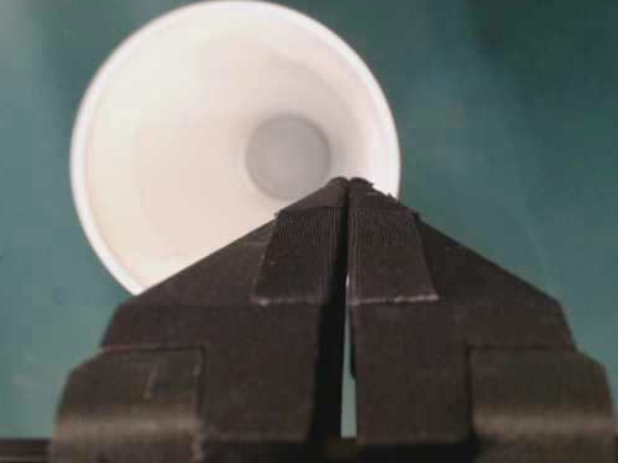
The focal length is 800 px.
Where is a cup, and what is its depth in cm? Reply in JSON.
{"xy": [234, 136], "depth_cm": 26.0}
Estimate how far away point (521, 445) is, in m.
0.078
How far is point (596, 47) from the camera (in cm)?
26.2
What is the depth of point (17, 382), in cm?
28.0
